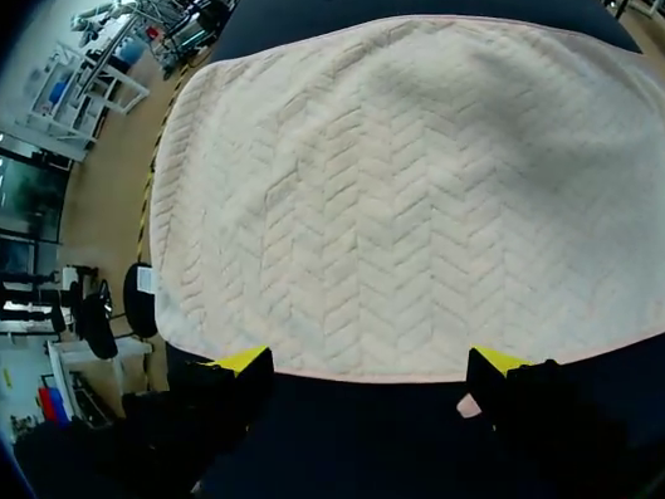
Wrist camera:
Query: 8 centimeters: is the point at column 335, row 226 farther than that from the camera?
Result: yes
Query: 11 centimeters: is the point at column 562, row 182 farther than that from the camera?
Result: yes
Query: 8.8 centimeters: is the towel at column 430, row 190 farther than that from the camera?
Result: yes
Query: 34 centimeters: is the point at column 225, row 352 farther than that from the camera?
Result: no
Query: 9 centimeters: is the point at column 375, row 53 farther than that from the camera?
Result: yes
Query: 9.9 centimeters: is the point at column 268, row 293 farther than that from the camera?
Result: yes
